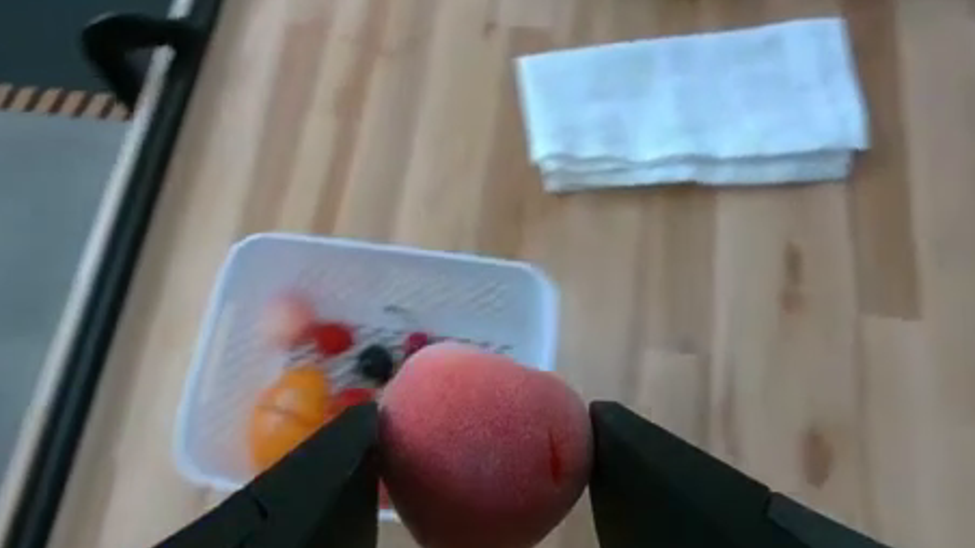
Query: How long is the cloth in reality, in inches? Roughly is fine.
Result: 9
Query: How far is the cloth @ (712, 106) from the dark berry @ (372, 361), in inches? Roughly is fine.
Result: 12
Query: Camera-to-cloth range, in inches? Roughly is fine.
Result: 20
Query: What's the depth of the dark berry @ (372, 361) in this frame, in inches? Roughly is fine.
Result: 18
